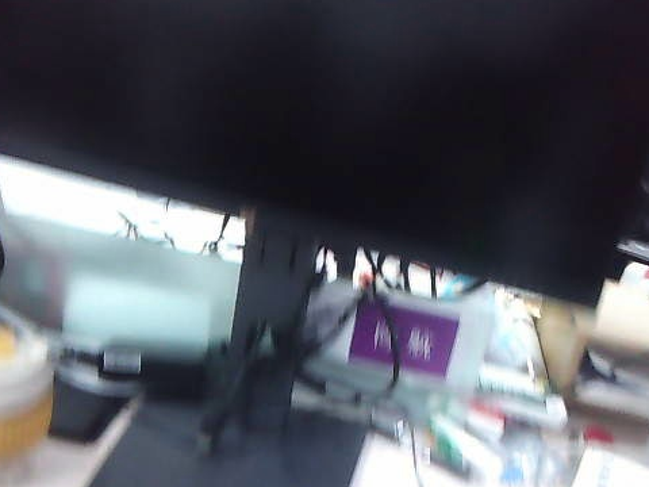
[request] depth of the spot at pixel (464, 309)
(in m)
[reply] 0.654
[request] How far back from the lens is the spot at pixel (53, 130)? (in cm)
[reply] 51.0
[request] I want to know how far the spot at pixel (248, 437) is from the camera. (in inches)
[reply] 25.0
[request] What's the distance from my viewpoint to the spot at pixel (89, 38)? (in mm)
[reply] 476
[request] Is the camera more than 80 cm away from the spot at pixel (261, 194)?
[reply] no
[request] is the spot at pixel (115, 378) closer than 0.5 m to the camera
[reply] no
